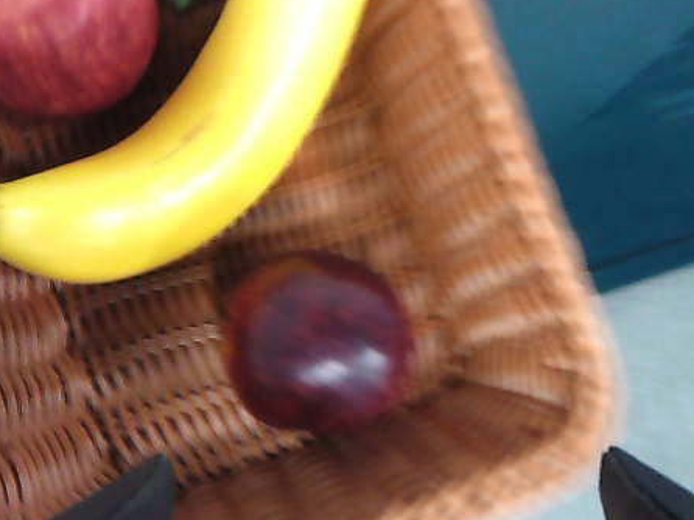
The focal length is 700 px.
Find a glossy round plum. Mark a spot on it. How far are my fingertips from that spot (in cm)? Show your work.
Where the fingertips would meet: pixel (395, 471), depth ≈ 12.3 cm
Glossy round plum: pixel (318, 341), depth ≈ 19.9 cm
Ahead = object depth − fingertip depth = 19.9 − 12.3 = 7.6 cm
Right of the fingertips ≈ -2.1 cm
Down from the fingertips ≈ -1.8 cm
Distance = √(ahead² + right² + down²) = √(7.6² + (-2.1)² + (-1.8)²) = 8.1 cm
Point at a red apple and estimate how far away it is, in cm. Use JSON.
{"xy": [28, 7], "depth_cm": 19.6}
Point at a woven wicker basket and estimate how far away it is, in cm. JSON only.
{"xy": [503, 238], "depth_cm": 24.2}
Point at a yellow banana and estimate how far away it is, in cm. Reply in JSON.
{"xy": [193, 131], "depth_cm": 22.3}
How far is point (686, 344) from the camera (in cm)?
30.4
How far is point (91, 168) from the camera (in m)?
0.210
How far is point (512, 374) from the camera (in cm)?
24.8
